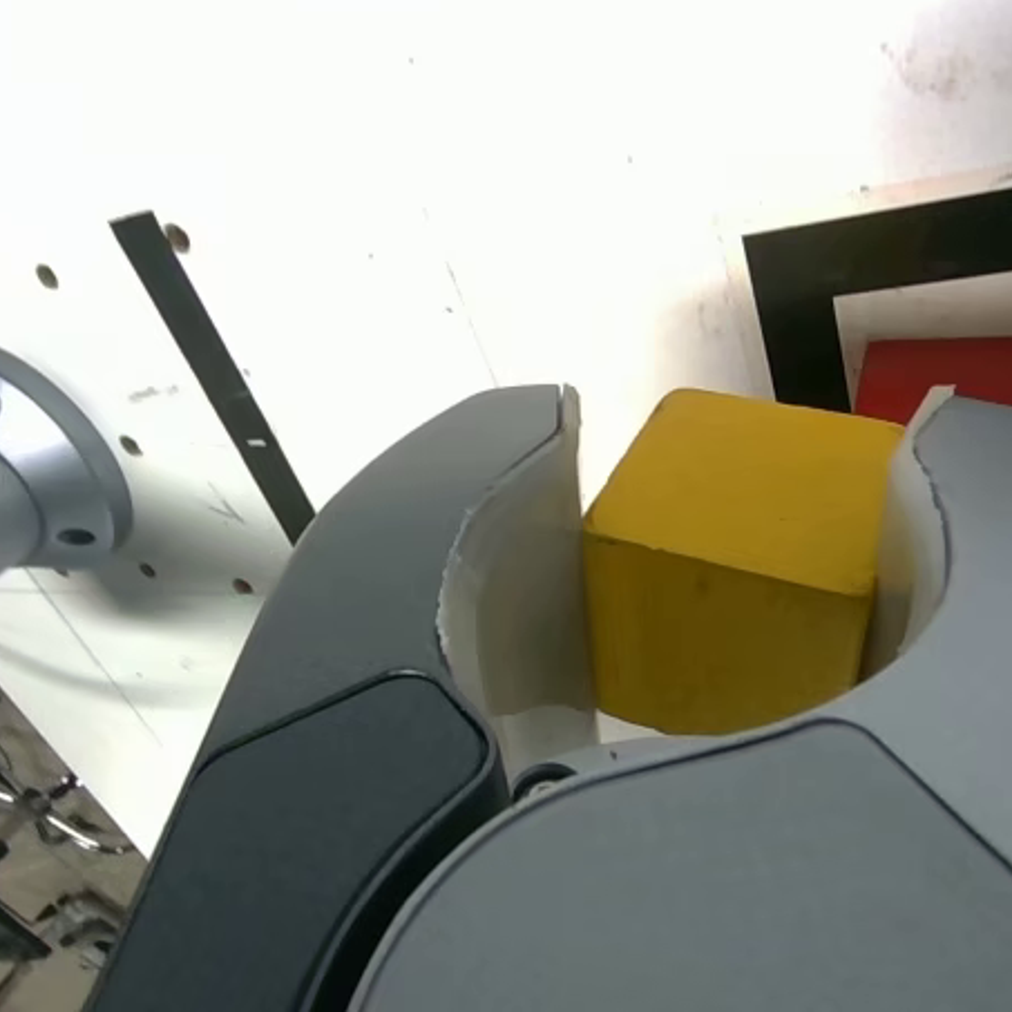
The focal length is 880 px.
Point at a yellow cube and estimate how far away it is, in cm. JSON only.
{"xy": [745, 561], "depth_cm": 10.9}
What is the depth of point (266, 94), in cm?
22.4
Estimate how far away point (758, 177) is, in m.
0.194
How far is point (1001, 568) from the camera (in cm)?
7.4
